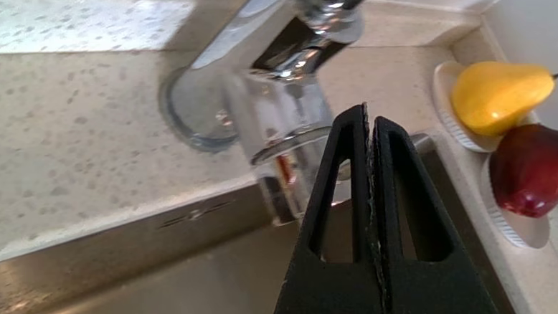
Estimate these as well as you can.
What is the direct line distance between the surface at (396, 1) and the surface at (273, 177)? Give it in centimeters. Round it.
24
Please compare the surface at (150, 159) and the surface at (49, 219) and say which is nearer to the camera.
surface at (49, 219)
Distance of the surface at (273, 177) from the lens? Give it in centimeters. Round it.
21
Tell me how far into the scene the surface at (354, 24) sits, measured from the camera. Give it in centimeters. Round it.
19
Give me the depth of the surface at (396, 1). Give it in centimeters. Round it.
38
